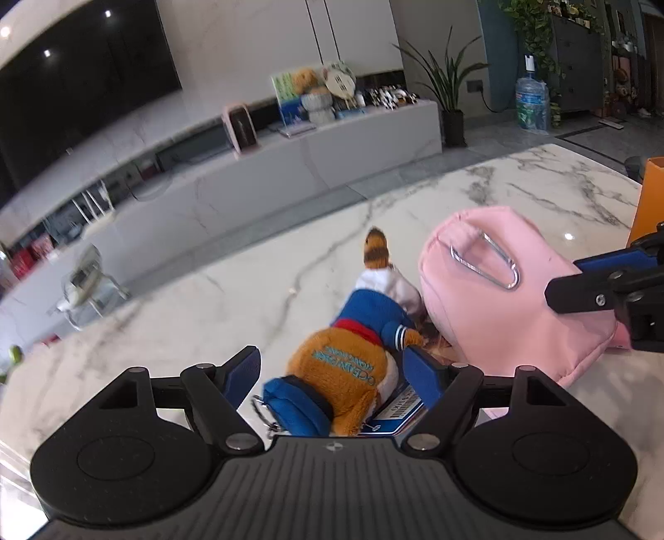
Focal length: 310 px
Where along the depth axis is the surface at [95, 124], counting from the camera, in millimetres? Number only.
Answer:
966
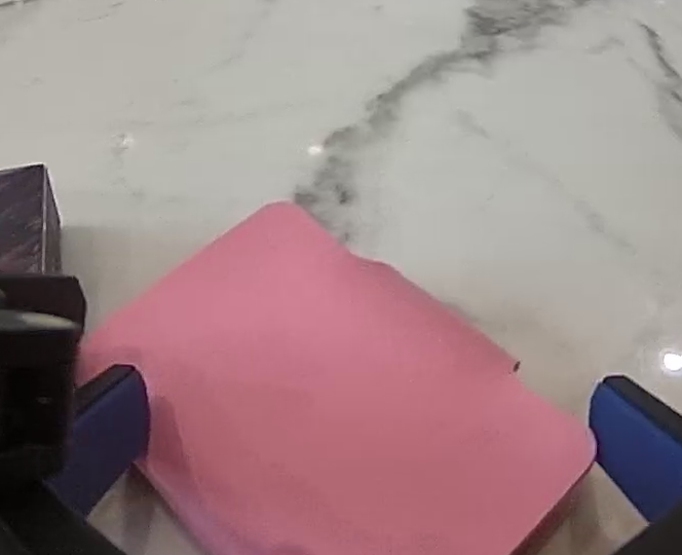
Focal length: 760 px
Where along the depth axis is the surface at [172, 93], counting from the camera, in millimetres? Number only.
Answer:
273
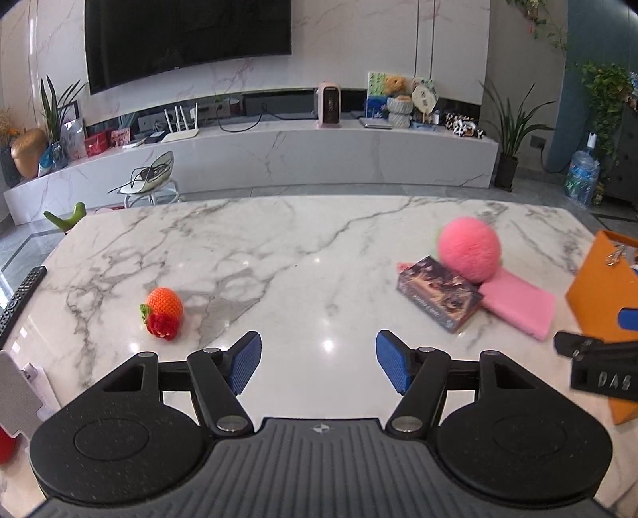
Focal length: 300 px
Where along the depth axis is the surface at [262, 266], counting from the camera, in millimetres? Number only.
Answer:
381
